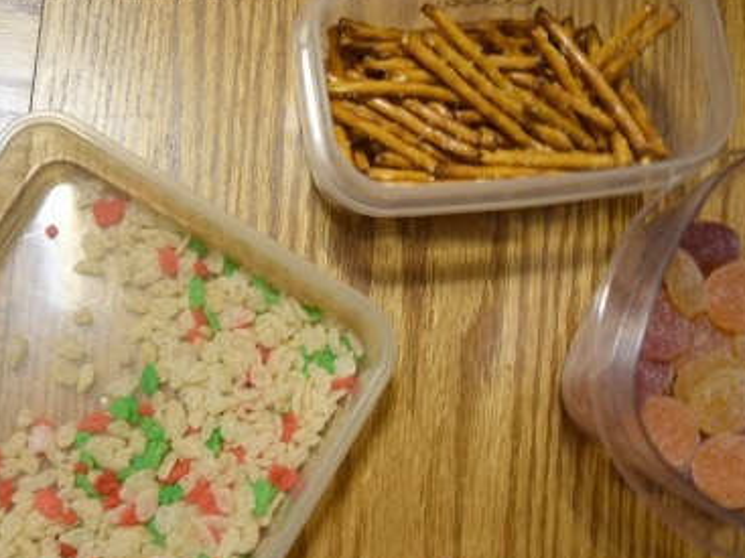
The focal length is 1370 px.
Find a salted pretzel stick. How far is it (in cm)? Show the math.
Position in the image: (510, 88)
Endpoints: (423, 9), (585, 147)
Apparent span = √((585 − 423)² + (147 − 9)²) = 213 px
Physical span ≈ 8.3 cm
Depth = focal length × physical span ÷ apparent span = 1370 × 8.3 ÷ 213 = 53.4 cm
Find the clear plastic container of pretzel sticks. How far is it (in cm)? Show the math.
Position in the image: (512, 80)
Endpoints: (301, 100), (727, 59)
Apparent span = √((727 − 301)² + (100 − 59)²) = 428 px
Physical span ≈ 16.7 cm
Depth = focal length × physical span ÷ apparent span = 1370 × 16.7 ÷ 428 = 53.5 cm
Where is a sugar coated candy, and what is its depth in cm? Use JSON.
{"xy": [731, 471], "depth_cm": 50.5}
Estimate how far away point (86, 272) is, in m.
0.547
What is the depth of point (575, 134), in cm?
53.2
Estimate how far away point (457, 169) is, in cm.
51.9
